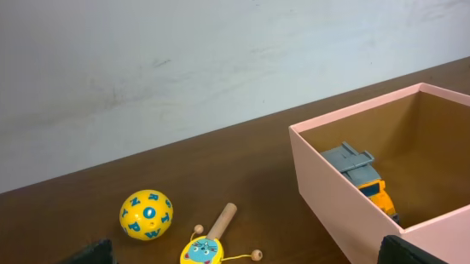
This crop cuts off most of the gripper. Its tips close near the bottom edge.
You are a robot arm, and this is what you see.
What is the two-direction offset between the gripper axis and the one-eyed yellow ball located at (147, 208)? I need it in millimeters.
Left 122 mm, down 132 mm.
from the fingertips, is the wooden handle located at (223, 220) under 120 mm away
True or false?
False.
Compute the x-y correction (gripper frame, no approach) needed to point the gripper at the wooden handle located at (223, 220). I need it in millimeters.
Left 32 mm, down 155 mm.
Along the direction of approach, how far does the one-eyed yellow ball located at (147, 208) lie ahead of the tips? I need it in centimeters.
19.8 cm.
